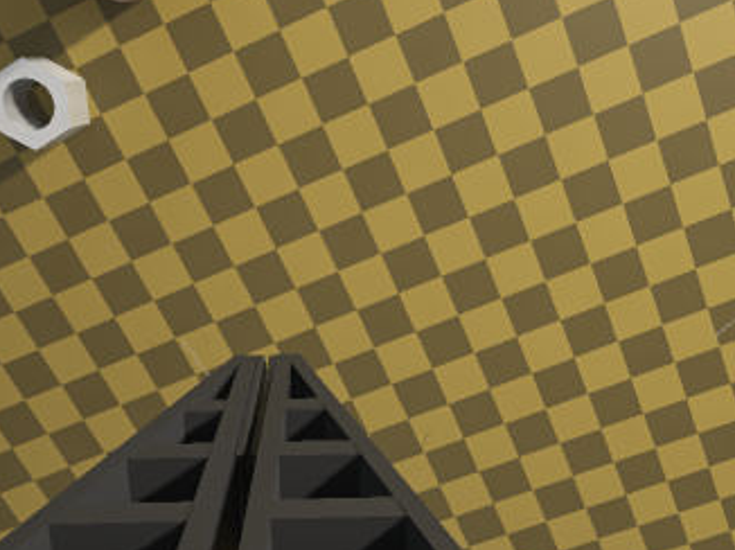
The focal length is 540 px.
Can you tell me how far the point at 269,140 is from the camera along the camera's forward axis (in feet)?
0.446

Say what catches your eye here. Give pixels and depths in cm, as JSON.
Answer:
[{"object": "nut", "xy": [19, 111], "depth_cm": 12.6}]

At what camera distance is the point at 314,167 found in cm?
13.9

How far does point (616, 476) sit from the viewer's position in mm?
180

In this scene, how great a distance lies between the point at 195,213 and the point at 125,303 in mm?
35

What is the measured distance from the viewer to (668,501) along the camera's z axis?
184 millimetres

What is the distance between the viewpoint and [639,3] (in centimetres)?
12.7

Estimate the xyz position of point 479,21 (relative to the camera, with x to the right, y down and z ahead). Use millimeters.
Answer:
(27, -63, 127)

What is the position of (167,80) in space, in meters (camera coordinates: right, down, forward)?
(-0.052, -0.050, 0.129)

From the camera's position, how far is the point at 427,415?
170 millimetres

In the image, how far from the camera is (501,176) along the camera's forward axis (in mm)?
142

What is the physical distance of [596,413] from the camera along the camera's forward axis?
0.171 m
